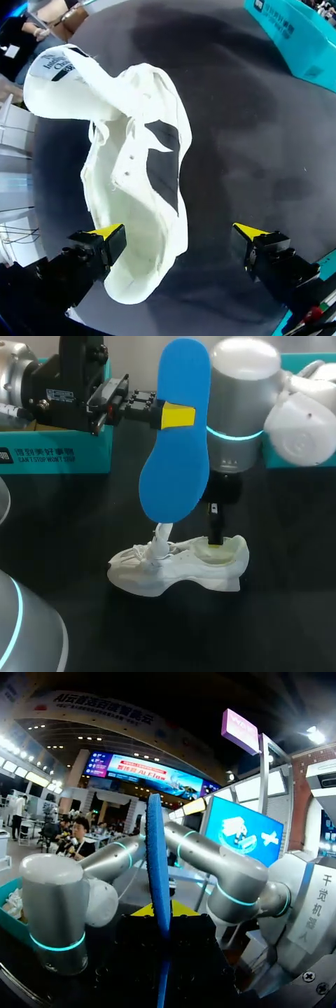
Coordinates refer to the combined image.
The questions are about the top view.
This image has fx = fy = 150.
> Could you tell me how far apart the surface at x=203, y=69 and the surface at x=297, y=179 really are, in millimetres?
250 millimetres
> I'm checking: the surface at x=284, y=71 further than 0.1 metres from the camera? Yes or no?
yes
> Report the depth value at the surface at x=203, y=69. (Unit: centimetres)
21.2 centimetres
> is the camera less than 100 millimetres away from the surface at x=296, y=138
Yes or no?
no
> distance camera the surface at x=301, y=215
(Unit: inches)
6.5 inches
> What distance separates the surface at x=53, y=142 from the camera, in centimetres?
25.4 centimetres
